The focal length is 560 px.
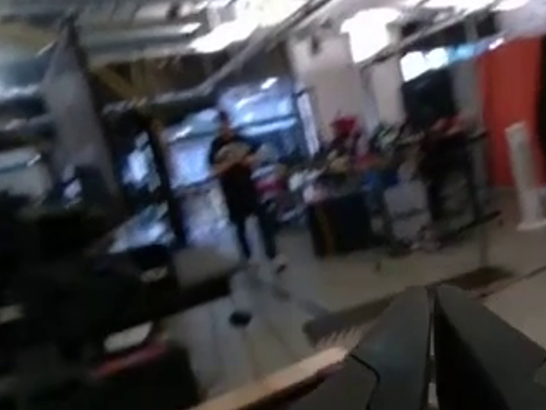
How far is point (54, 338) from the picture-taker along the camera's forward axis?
494 mm

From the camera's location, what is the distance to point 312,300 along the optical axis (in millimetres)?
3948

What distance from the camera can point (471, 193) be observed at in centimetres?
502.0

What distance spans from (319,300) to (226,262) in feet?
8.811

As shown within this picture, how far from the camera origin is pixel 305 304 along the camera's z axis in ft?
12.771

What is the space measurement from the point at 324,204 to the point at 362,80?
1.400 m

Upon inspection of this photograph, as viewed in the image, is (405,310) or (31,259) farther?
(31,259)

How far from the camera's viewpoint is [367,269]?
4.419m

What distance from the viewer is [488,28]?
533.2 centimetres

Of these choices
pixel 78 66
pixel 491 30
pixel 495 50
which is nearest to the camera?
pixel 78 66

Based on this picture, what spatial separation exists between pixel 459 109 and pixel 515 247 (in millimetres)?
1514

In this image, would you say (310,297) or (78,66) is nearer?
(78,66)

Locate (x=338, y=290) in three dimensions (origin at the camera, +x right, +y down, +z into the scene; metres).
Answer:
(0.481, 0.618, 4.052)

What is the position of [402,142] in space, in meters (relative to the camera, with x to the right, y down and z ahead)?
(1.214, -0.590, 5.164)

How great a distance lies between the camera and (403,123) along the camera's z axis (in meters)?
5.272

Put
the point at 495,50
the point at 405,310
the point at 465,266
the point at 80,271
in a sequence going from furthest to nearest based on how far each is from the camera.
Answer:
the point at 495,50 → the point at 465,266 → the point at 80,271 → the point at 405,310

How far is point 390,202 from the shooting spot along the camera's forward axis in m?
5.175

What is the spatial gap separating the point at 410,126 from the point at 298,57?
51.54 inches

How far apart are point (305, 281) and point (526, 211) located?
6.710 ft

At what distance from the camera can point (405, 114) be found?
527.9 centimetres

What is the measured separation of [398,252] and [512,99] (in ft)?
5.586

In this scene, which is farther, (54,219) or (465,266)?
(465,266)

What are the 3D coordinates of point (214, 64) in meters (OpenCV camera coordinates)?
(-0.531, -1.334, 5.545)
